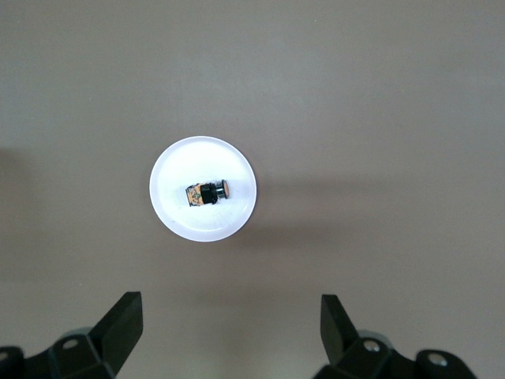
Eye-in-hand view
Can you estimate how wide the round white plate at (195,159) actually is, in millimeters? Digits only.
184

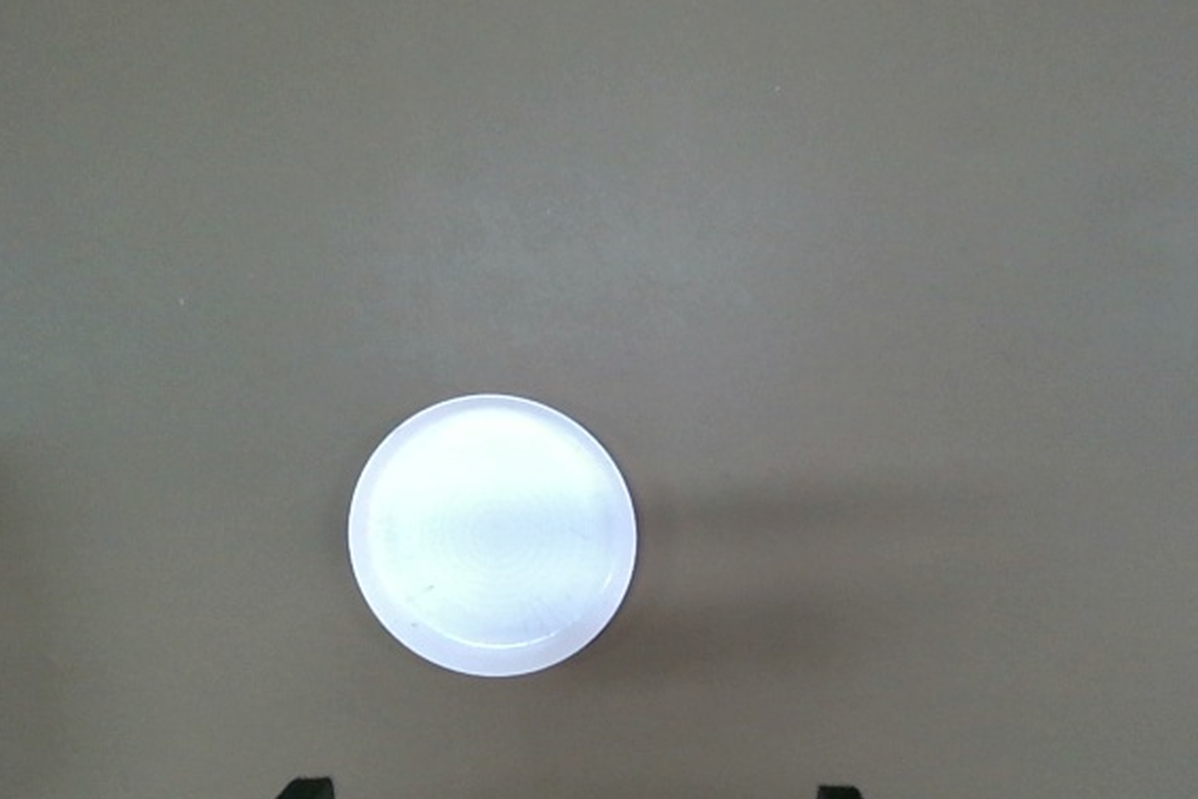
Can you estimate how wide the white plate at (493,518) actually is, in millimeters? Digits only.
184

